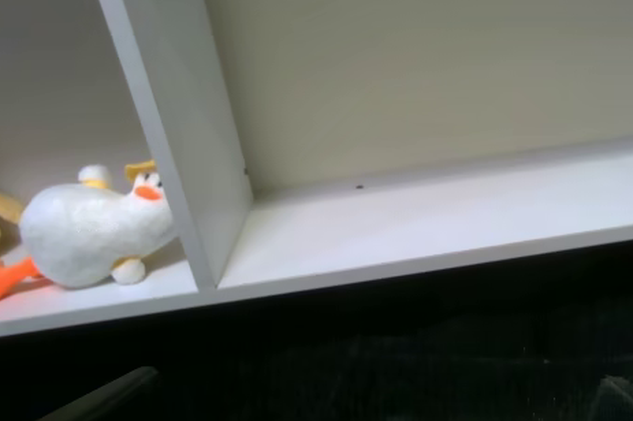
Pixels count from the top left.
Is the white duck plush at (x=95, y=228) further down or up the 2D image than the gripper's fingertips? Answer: In the 2D image, the white duck plush at (x=95, y=228) appears further up.
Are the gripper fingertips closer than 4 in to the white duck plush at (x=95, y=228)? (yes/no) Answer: no
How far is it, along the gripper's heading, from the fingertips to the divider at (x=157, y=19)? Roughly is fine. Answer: The axial distance from the jaws to the divider at (x=157, y=19) is 9 in.
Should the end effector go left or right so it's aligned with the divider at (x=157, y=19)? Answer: The lateral correction needed for the divider at (x=157, y=19) is to the left.
